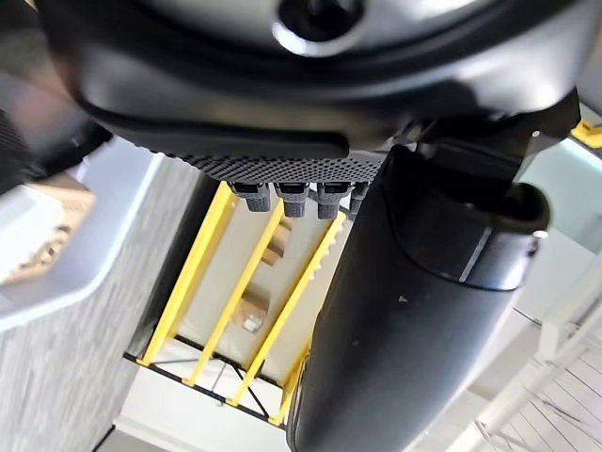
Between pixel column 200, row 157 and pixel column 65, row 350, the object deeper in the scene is pixel column 65, row 350.
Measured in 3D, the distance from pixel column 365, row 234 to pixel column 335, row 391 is 4.2 cm.
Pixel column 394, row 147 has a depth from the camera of 5.8 cm.
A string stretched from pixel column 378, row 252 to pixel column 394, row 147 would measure 2.2 cm.
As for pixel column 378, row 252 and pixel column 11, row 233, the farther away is pixel column 11, row 233.
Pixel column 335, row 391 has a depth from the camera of 7.3 cm.
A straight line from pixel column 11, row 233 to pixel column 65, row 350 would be 129.2 cm long.
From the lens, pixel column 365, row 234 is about 6.3 cm away.
